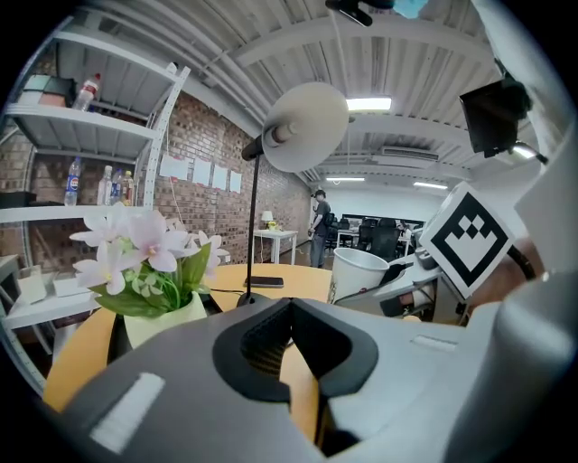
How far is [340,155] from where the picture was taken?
3.17 meters

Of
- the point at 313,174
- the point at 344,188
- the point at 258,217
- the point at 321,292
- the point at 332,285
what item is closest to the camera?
the point at 332,285

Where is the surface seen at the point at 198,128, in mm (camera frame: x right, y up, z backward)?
(-1008, 1154, -1151)

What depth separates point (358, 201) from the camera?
4.54m

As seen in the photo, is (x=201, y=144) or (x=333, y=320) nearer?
(x=333, y=320)

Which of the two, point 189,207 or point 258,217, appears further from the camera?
point 258,217

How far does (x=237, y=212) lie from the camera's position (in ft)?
6.34

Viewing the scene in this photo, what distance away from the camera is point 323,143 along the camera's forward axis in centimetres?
22.1

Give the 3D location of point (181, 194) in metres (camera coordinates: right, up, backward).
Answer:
(-1.079, 0.372, -1.161)

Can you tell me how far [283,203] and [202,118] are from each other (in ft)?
7.90

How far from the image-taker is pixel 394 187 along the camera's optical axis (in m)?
3.95

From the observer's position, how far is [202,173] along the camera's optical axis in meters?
1.34

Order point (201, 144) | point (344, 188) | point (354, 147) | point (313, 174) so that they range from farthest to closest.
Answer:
1. point (344, 188)
2. point (313, 174)
3. point (354, 147)
4. point (201, 144)

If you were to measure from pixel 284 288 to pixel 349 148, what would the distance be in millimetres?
3814

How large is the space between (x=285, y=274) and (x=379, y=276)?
51.8cm

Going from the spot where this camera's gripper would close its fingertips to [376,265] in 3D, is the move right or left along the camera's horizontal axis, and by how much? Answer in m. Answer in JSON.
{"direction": "right", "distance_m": 0.116}

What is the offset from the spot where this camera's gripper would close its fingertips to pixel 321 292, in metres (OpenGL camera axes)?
(0.116, -0.171, -0.356)

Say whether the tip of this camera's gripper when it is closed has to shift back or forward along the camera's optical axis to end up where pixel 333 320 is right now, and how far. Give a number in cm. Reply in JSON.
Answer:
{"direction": "back", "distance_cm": 4.2}

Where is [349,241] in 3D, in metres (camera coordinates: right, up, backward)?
(2.208, -0.382, -4.670)

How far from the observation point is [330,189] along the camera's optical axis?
4.85 meters

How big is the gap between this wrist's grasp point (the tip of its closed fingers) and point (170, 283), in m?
0.14

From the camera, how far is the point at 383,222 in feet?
7.56

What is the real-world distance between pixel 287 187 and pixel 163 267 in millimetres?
3593

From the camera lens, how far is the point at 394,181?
3.92 meters

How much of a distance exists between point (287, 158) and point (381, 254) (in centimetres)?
260.1

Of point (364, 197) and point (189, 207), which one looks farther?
point (364, 197)

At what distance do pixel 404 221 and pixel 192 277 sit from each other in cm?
575.1
